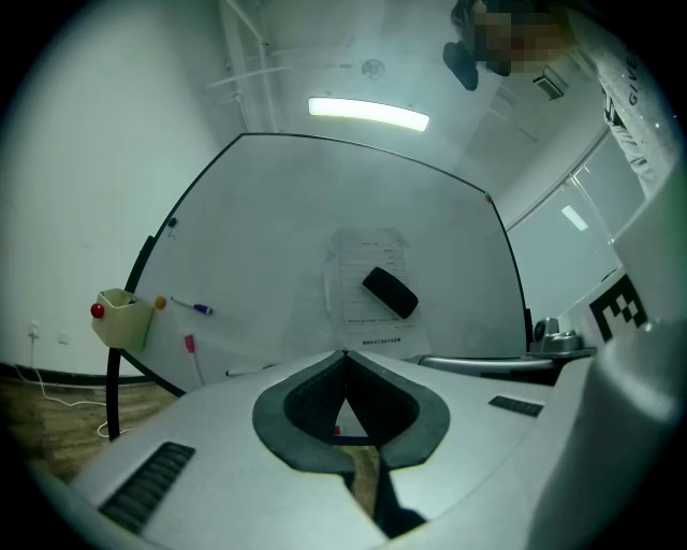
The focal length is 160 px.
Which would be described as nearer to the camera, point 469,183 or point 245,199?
point 245,199

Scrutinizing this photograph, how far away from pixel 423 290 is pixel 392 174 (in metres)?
0.405

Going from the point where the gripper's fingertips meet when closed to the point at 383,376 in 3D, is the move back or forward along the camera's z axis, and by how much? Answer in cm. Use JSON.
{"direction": "back", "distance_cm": 3.6}

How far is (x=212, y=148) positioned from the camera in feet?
1.543

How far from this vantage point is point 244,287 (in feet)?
0.992

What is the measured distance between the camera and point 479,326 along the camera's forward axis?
0.339m

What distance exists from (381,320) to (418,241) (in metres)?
0.232

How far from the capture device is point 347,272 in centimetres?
33.9

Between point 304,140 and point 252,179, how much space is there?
28.4cm

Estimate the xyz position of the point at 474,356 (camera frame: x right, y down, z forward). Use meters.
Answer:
(0.322, 0.201, 0.309)

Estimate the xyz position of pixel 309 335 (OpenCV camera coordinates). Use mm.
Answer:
(-62, 114, 286)

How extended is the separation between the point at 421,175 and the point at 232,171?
2.180 feet

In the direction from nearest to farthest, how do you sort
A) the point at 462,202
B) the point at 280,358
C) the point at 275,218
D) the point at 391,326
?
the point at 280,358
the point at 391,326
the point at 275,218
the point at 462,202

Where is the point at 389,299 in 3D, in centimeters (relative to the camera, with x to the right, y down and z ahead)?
(8.7, 4.8, 29.9)

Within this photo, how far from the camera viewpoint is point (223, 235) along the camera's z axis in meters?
0.338

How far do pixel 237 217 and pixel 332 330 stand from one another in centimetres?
35.7

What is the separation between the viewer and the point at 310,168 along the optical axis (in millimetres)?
451

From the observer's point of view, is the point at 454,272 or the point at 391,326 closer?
the point at 391,326

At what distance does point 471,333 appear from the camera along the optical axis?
329mm

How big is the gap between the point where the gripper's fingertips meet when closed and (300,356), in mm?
205

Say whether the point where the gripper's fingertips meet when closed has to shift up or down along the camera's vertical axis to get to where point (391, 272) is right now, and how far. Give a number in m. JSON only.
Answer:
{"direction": "up", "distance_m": 0.057}

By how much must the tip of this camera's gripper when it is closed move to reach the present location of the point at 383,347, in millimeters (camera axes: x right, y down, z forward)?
(70, 88, 183)

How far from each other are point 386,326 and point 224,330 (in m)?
0.320

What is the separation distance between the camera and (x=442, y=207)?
0.472 metres

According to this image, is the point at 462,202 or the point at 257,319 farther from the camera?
the point at 462,202

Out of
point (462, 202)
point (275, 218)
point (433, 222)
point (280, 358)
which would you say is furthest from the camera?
point (462, 202)

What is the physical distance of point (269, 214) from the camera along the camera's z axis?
372 millimetres
